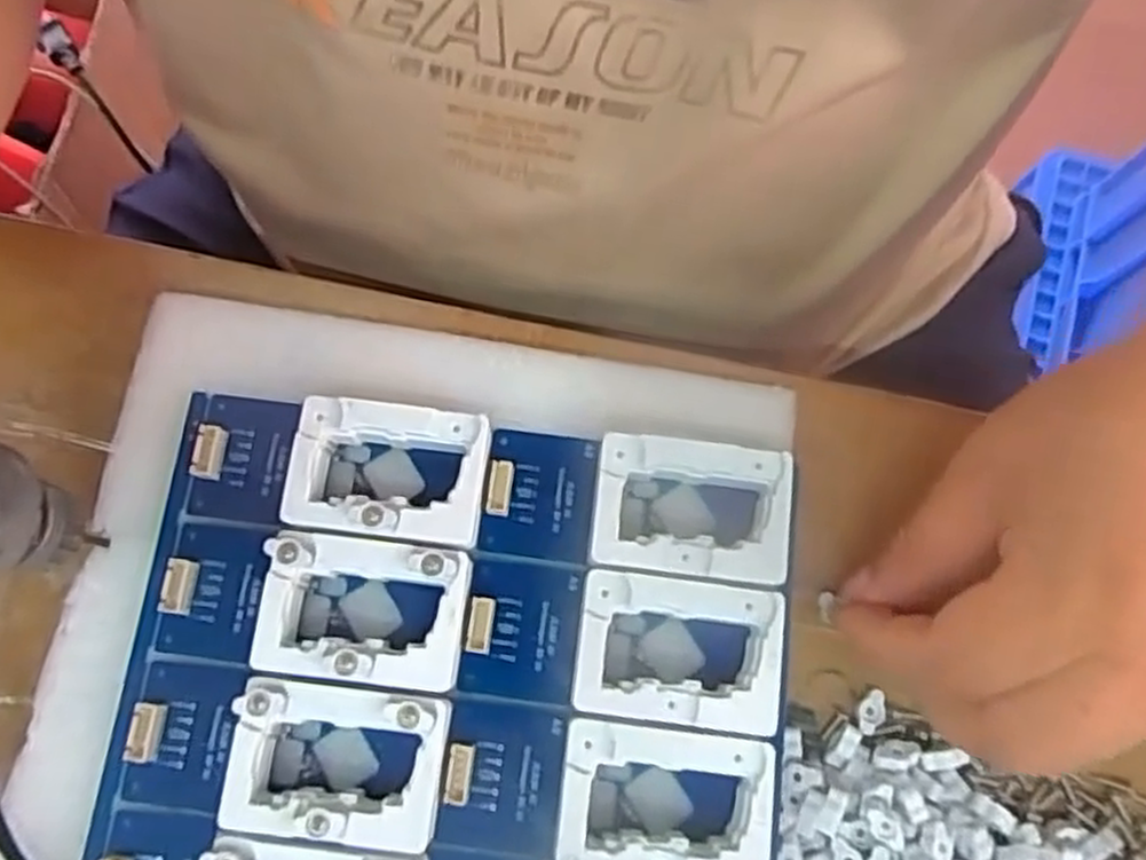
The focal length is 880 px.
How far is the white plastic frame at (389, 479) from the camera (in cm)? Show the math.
Endpoints: (289, 460), (483, 486)
True size ≈ 5.9 cm
Apparent size = sqrt((483 - 289)^2 + (486 - 460)^2) = 196 px
Depth = focal length * true size / apparent size = 880 * 5.9 / 196 = 26.5 cm
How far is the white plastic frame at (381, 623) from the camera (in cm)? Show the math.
Endpoints: (260, 597), (465, 625)
True size ≈ 6.0 cm
Apparent size = sqrt((465 - 260)^2 + (625 - 597)^2) = 207 px
Depth = focal length * true size / apparent size = 880 * 6.0 / 207 = 25.5 cm
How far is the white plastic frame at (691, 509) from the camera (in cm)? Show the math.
Endpoints: (594, 495), (790, 521)
True size ≈ 5.9 cm
Apparent size = sqrt((790 - 594)^2 + (521 - 495)^2) = 198 px
Depth = focal length * true size / apparent size = 880 * 5.9 / 198 = 26.2 cm
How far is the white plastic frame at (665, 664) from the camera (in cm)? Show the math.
Endpoints: (578, 639), (783, 667)
True size ≈ 6.0 cm
Apparent size = sqrt((783 - 578)^2 + (667 - 639)^2) = 207 px
Depth = focal length * true size / apparent size = 880 * 6.0 / 207 = 25.5 cm
